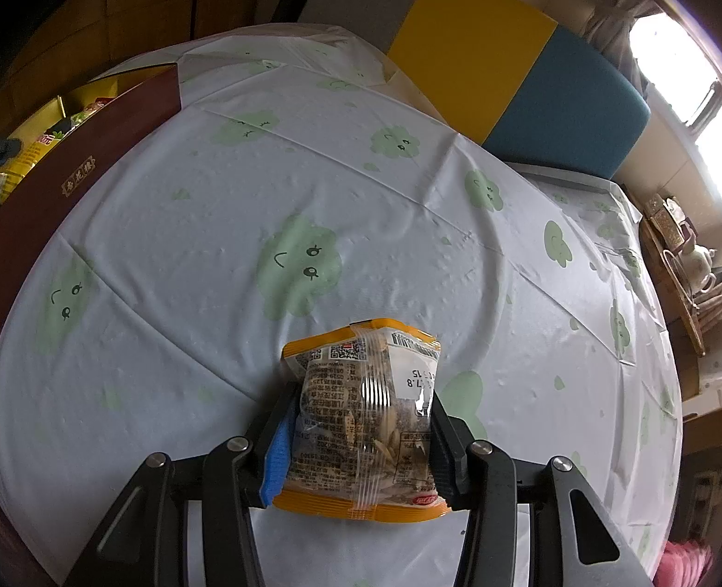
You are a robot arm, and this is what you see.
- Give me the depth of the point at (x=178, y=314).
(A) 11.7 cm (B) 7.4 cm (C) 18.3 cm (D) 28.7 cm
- A
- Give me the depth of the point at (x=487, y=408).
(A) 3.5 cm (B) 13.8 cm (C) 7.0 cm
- B
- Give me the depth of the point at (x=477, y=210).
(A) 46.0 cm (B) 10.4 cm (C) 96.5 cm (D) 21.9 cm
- D
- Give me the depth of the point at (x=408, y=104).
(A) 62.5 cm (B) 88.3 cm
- A
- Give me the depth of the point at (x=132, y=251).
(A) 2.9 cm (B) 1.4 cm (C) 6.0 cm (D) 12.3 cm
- D
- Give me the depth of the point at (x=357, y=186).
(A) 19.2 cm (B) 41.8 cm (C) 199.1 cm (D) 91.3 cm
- A
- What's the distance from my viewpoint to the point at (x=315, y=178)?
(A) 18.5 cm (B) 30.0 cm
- A
